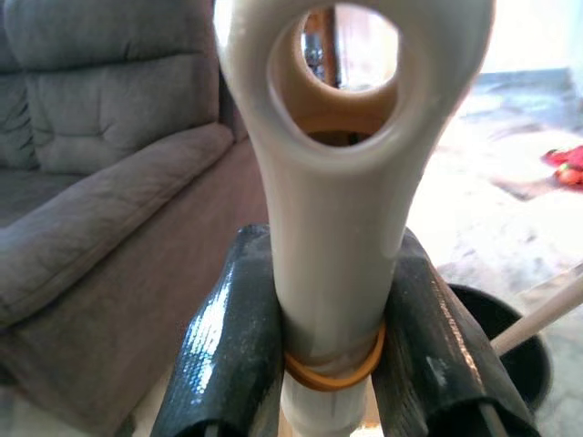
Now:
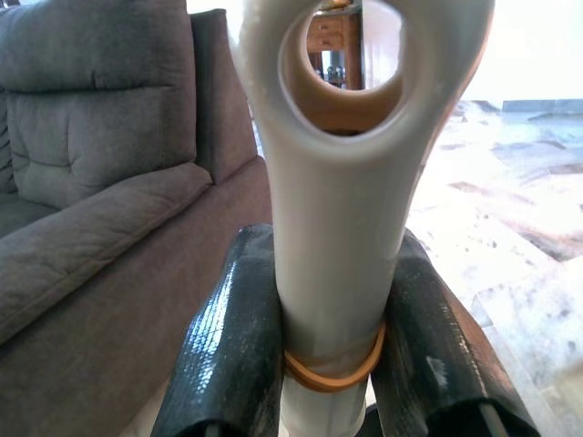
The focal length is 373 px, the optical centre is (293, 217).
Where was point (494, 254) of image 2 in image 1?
[471, 200]
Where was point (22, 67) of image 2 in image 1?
[51, 44]
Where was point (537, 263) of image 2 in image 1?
[507, 204]
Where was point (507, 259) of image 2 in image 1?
[483, 202]
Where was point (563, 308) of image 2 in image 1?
[530, 234]
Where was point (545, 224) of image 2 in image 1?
[511, 174]
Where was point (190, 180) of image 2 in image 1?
[220, 137]
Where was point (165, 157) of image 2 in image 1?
[196, 118]
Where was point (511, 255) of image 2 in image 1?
[485, 199]
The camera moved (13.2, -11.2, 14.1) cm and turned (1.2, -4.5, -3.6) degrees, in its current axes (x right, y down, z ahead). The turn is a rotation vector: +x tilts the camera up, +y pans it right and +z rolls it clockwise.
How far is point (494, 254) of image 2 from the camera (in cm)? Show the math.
Same point in image 1: (471, 200)
Lens distortion: small
With the camera's turn undone = (471, 200) rotated by (-1.2, 4.5, 3.6) degrees = (509, 220)
Parallax in y = 220 - 254 = -34 px
Pixels from centre = 220 - 217 = 3 px
Depth = (focal length * move down - pixels from centre * move ahead) / parallax = (373 * (-11.2) - 3 * 14.1) / (-34) = (-4177.6 - 42.3) / (-34) = -4219.9 / (-34) = 124.1 cm
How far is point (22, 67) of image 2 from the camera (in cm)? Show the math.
Same point in image 1: (51, 44)
Lens distortion: small
With the camera's turn undone = (51, 44) rotated by (-1.2, 4.5, 3.6) degrees = (103, 48)
Parallax in x = 103 - 22 = 81 px
Pixels from centre = 103 - 293 = -190 px
Depth = (focal length * move right - pixels from centre * move ahead) / parallax = (373 * 13.2 - (-190) * 14.1) / 81 = (4923.6 - (-2679)) / 81 = 7602.6 / 81 = 93.9 cm
